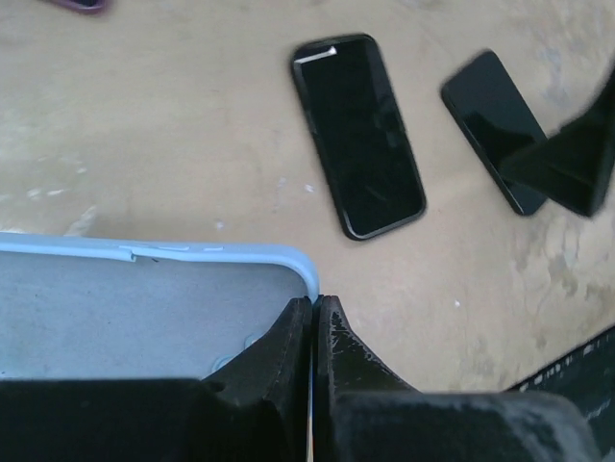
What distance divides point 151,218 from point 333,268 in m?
0.13

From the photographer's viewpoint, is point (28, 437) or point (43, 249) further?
point (43, 249)

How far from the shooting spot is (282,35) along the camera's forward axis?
0.31 m

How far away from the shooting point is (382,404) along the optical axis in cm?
3.3

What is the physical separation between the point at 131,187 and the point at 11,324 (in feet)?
0.41

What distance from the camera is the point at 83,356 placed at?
6.78 inches

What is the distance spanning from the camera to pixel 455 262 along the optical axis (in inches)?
13.75

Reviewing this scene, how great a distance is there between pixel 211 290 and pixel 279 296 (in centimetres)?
2.5

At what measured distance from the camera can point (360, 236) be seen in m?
0.31

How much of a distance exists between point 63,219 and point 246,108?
13.8 cm

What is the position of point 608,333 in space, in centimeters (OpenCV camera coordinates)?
(31.4, 10.7, 40.3)

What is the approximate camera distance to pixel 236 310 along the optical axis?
0.524ft

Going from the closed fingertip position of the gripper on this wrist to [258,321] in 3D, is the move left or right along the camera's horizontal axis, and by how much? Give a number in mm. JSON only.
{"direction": "left", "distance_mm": 23}

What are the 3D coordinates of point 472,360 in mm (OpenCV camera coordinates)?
(147, 115, 354)

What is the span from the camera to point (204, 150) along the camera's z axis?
290mm

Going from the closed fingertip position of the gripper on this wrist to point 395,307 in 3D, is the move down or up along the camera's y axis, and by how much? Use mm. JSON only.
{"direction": "down", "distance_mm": 36}

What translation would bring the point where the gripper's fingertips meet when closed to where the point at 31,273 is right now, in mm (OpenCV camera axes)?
(-106, -11, 12)

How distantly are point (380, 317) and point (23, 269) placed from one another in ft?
0.79

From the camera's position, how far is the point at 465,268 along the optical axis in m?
0.35

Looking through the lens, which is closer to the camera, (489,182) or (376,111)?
(376,111)

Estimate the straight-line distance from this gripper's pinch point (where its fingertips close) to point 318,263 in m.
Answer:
0.17

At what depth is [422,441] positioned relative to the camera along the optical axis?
30 millimetres

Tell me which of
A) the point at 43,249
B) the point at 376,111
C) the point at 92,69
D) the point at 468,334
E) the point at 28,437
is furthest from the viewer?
the point at 468,334

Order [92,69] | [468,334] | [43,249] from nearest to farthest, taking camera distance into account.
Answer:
[43,249], [92,69], [468,334]

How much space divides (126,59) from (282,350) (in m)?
0.26

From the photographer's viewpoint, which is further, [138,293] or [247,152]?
[247,152]

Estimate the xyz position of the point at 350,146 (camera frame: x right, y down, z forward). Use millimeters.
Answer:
(33, -63, 310)
